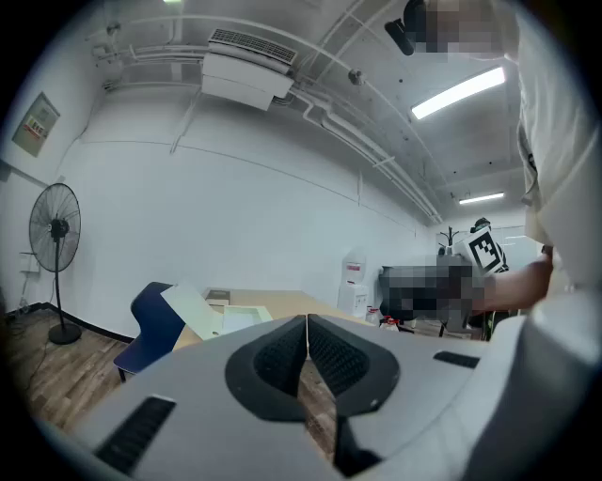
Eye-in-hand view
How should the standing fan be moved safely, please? Please make sure it is switched off and unplugged, then lift it by its pole while keeping it upright.
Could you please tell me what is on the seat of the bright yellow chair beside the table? The chair beside the table is actually dark blue, not bright yellow.
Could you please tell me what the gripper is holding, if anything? Nothing, it appears empty.
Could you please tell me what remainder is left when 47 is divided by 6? The remainder is 5.
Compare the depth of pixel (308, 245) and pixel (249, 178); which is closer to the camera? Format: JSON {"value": "pixel (249, 178)"}
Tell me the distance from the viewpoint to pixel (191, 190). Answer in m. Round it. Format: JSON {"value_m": 1.1}
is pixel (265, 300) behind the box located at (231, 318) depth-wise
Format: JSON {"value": true}
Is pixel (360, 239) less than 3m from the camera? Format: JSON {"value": true}
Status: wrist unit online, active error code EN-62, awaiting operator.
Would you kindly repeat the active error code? EN-62
